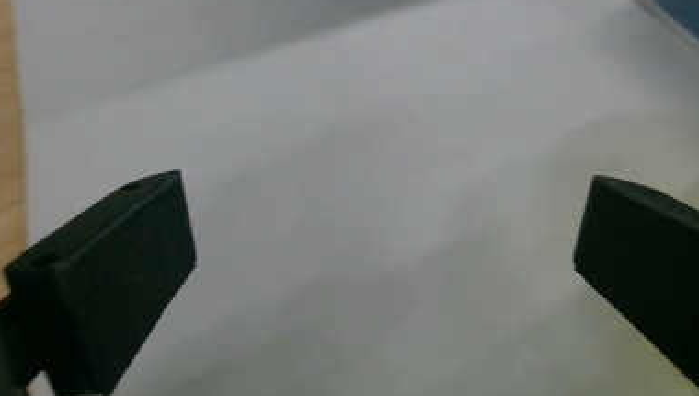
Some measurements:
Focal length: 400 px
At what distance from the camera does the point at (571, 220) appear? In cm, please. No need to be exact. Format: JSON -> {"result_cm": 15}
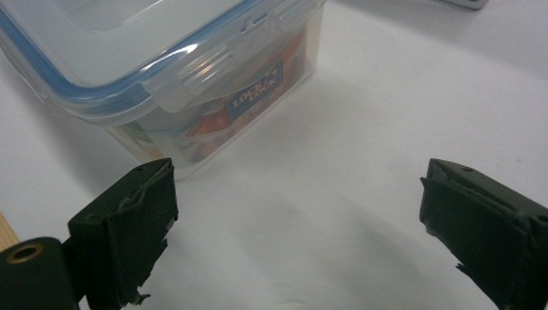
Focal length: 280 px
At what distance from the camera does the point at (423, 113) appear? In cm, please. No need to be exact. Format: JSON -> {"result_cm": 15}
